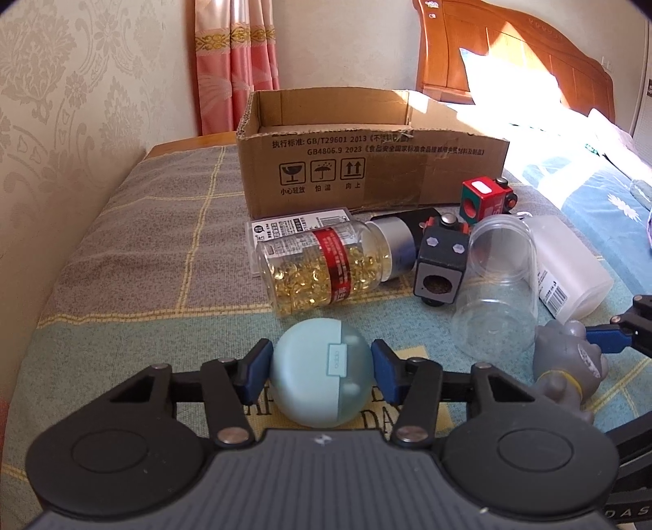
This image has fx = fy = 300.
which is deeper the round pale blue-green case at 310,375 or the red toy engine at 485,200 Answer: The red toy engine
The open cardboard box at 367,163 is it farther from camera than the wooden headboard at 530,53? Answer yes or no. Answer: No
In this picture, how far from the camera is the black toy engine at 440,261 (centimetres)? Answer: 15.5 centimetres
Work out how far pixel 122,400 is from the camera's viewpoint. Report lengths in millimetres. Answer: 70 millimetres
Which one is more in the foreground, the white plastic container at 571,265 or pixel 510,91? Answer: The white plastic container at 571,265
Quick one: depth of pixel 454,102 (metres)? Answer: 1.167 metres
